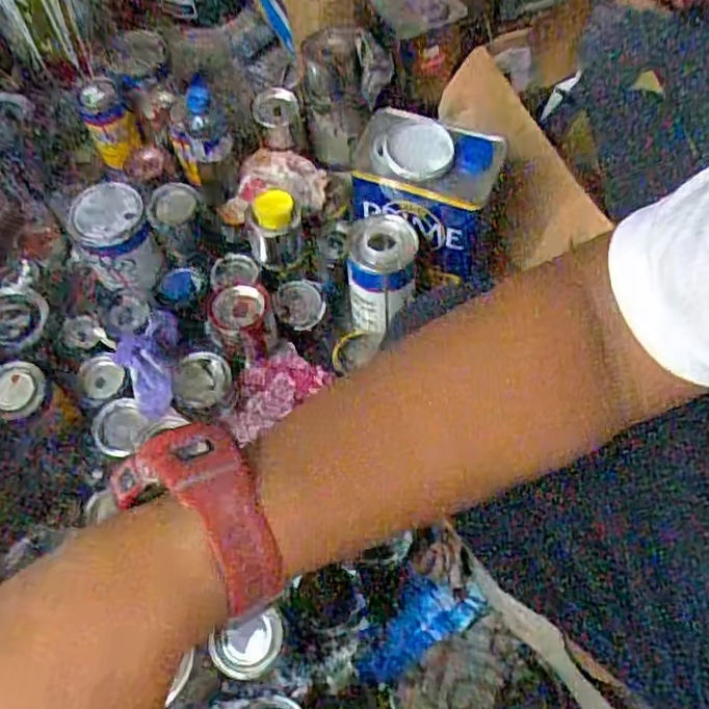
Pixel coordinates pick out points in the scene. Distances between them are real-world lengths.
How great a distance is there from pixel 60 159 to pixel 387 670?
2.778 ft

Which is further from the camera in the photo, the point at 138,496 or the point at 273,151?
the point at 273,151

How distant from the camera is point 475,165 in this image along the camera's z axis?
2.448ft

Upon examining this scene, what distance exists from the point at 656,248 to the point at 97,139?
3.007 ft

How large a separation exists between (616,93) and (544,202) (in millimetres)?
153

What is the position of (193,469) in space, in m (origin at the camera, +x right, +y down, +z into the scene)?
(-0.059, 0.042, 0.252)

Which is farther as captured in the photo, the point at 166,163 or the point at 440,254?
the point at 166,163

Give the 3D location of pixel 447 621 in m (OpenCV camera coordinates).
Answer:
(0.103, 0.295, 0.763)

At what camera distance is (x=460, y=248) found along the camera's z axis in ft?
2.627

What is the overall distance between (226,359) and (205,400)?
0.060m

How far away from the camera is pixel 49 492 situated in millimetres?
747

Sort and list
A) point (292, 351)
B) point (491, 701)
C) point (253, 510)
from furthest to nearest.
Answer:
1. point (292, 351)
2. point (491, 701)
3. point (253, 510)

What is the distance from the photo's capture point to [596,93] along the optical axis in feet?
2.637

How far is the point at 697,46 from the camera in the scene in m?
0.730

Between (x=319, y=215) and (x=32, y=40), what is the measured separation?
1.837ft

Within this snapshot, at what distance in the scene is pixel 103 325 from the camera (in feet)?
2.789

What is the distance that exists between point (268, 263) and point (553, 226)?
36.3cm

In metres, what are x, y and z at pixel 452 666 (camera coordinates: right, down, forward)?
(0.106, 0.339, 0.748)

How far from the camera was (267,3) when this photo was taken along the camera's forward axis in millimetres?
1087

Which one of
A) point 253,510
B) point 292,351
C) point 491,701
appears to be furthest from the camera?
point 292,351

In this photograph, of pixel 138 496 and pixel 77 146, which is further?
pixel 77 146

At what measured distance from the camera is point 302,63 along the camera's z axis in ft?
3.031

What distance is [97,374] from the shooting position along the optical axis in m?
0.864
